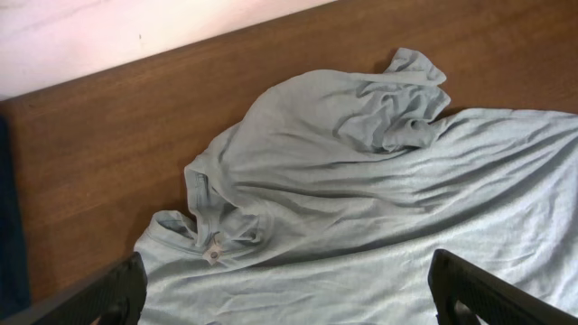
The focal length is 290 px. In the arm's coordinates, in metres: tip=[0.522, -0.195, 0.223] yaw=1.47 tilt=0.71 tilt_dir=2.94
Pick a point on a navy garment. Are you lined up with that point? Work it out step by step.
Navy garment: at (14, 290)
Going straight down, the gripper lands at: (269, 245)
Gap right in the picture ≈ -0.234 m
Gap up in the picture ≈ -0.043 m
Picture right, in the arm's axes = (cos(yaw), sin(yaw)) = (cos(1.47), sin(1.47)) = (0.101, 0.995)
Picture up, in the arm's axes = (-sin(yaw), cos(yaw)) = (-0.995, 0.101)
Move = gap right × picture right + gap up × picture up = -0.234 × (0.101, 0.995) + (-0.043) × (-0.995, 0.101) = (0.019, -0.237) m
New position = tip + move = (0.522, -0.195) + (0.019, -0.237) = (0.541, -0.432) m
Distance to move = √(0.019² + (-0.237)²) = 0.238 m
Lined up (within 0.02 m)? 0.238 ≥ 0.02, so no
